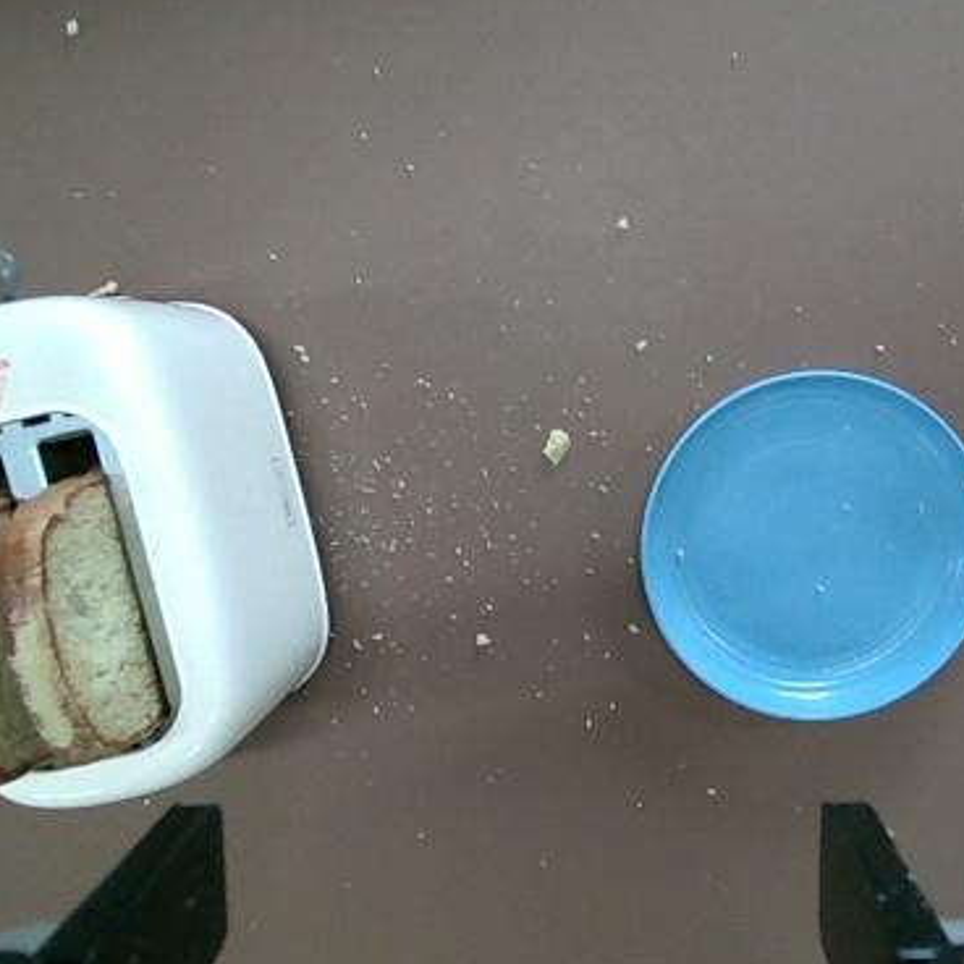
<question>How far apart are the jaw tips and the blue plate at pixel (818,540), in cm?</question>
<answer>44.3 centimetres, roughly.</answer>
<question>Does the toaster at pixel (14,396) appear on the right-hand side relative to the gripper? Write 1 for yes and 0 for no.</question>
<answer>0</answer>
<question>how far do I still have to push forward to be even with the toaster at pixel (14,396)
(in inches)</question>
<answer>Still 10.5 inches.</answer>
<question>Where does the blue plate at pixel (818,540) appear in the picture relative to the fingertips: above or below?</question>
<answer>The blue plate at pixel (818,540) appears above the fingertips in the picture.</answer>
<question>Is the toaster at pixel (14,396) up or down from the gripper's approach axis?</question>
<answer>It's up in the gripper's frame.</answer>
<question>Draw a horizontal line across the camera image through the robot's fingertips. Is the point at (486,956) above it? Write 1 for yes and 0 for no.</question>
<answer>0.</answer>
